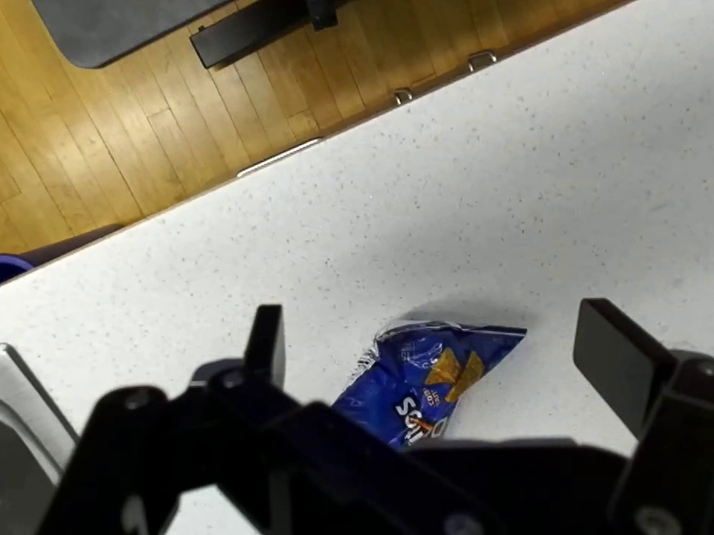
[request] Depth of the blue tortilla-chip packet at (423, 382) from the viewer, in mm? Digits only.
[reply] 422
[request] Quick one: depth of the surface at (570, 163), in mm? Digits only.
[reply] 444
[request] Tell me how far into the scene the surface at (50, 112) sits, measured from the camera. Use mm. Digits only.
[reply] 1199
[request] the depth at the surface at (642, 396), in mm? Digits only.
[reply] 127
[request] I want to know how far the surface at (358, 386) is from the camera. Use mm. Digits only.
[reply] 435
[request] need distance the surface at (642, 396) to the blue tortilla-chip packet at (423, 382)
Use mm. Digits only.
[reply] 301
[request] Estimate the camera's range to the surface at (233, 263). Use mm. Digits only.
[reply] 444
